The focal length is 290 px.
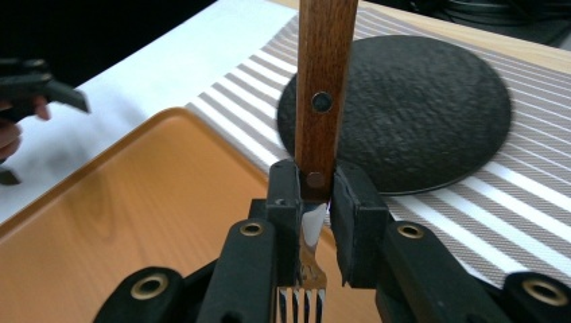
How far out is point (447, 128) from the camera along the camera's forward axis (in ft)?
0.841

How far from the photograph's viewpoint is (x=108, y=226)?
0.942 feet

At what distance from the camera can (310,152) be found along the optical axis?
8.6 centimetres

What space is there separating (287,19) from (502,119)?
1.082 ft

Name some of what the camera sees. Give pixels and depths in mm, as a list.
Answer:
- fork [317,135]: 83 mm

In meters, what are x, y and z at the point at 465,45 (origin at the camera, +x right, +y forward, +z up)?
(0.208, 0.336, 0.134)

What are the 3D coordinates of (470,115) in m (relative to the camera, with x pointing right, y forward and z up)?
(0.163, 0.255, 0.041)

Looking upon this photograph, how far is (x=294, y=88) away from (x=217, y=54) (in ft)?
0.594

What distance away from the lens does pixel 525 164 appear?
0.765ft

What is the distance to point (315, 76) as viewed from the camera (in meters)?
0.076

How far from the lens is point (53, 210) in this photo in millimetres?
317

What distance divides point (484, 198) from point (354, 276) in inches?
7.98

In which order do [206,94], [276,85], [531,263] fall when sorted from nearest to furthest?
[531,263] → [276,85] → [206,94]

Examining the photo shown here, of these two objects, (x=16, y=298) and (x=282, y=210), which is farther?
(x=16, y=298)

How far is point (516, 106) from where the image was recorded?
10.53 inches

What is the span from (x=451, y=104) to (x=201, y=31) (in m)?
0.407

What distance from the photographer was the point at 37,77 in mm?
292

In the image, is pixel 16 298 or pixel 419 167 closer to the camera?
pixel 419 167
